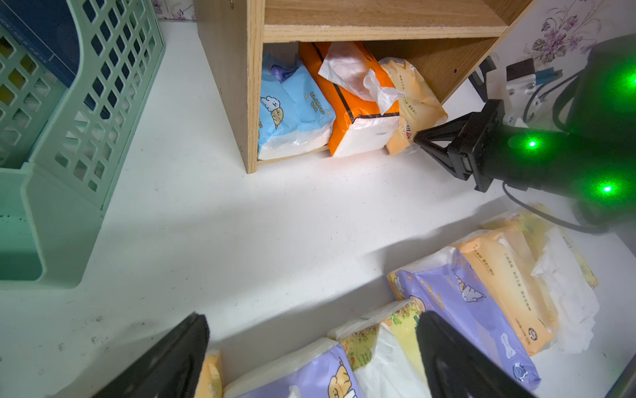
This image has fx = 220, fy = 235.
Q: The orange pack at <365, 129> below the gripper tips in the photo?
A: no
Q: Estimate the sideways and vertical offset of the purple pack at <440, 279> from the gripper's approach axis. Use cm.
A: right 13.8 / down 9.8
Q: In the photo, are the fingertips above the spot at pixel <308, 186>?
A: no
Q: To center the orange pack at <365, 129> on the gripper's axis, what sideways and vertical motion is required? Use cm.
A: right 6.2 / up 3.4
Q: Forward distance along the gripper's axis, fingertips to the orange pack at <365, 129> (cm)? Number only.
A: 21.4
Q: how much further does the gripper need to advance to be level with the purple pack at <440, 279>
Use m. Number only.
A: 0.116
